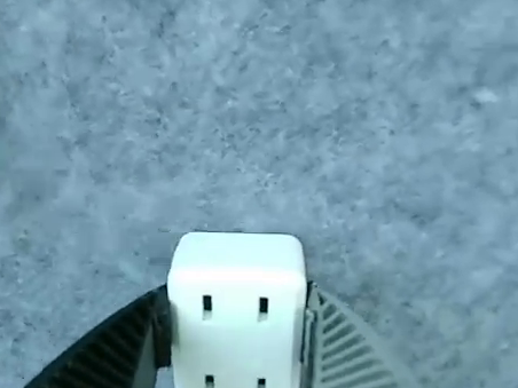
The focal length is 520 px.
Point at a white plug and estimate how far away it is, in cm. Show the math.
Pixel: (236, 286)
Edge pixels: (173, 337), (301, 337)
Apparent span = 301 - 173 = 128 px
Actual span ≈ 2.9 cm
Depth = focal length * actual span / apparent span = 520 * 2.9 / 128 = 11.8 cm
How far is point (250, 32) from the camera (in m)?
0.10
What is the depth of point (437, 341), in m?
0.14
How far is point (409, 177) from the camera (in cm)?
12.0
